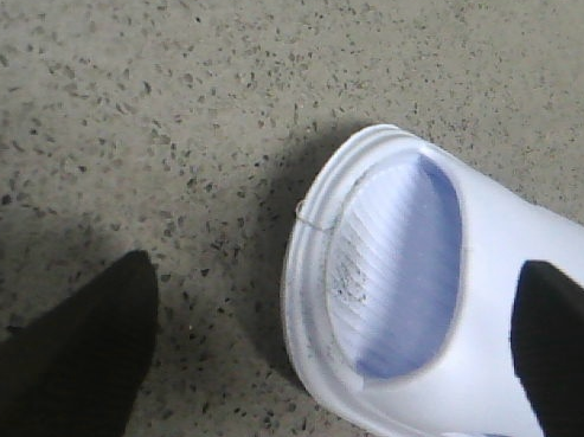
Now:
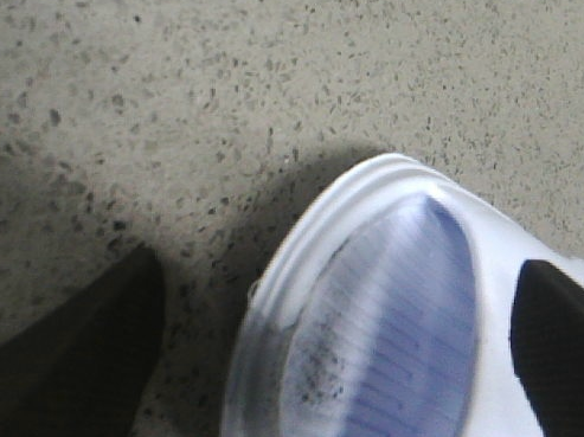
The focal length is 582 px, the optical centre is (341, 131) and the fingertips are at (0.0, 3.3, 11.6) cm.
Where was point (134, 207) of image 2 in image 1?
[203, 157]
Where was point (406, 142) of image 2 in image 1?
[399, 122]
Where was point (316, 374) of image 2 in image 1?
[346, 278]
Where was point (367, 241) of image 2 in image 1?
[375, 185]
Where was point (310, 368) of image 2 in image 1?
[342, 272]
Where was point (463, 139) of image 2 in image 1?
[444, 122]
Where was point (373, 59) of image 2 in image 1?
[369, 56]
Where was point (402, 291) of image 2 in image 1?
[404, 230]
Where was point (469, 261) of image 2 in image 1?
[458, 213]
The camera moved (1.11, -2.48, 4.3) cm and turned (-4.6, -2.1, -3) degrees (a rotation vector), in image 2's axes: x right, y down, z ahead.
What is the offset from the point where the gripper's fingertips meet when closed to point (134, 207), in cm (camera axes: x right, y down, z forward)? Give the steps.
In image 1: (203, 157)
Lens distortion: small
Without the rotation = (203, 157) rotated by (4.6, 2.1, 3) degrees = (225, 104)
Shift in y = 104 - 207 = -103 px
Pixels from centre = 104 - 131 = -27 px
Depth = (focal length * move down - pixels from centre * move ahead) / shift = (582 * (-2.48) - (-27) * 4.3) / (-103) = (-1443.36 - (-116.1)) / (-103) = -1327.26 / (-103) = 12.9 cm
Right of the camera = (x - centre x) * depth / focal length = (134 - 341) * 12.9 / 582 = -4.6 cm
Down from the camera = (y - centre y) * depth / focal length = (207 - 131) * 12.9 / 582 = 1.7 cm
From the fingertips = (right, down, depth) - fingertips = (-4.6, 1.7, 12.9) - (0.0, 3.3, 11.6) = (-4.6, -1.6, 1.3) cm
Is that point where the fingertips would close? no
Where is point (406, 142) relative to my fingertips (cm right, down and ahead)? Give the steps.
In image 1: (399, 122)
Lens distortion: small
Without the rotation = (399, 122) rotated by (4.6, 2.1, 3) degrees = (423, 79)
Shift in y = 79 - 142 = -63 px
Pixels from centre = 79 - 131 = -52 px
Depth = (focal length * move down - pixels from centre * move ahead) / shift = (582 * (-2.48) - (-52) * 4.3) / (-63) = (-1443.36 - (-223.6)) / (-63) = -1219.76 / (-63) = 19.4 cm
Right of the camera = (x - centre x) * depth / focal length = (406 - 341) * 19.4 / 582 = 2.2 cm
Down from the camera = (y - centre y) * depth / focal length = (142 - 131) * 19.4 / 582 = 0.4 cm
From the fingertips = (right, down, depth) - fingertips = (2.2, 0.4, 19.4) - (0.0, 3.3, 11.6) = (2.2, -2.9, 7.8) cm
Is that point where the fingertips would close? no
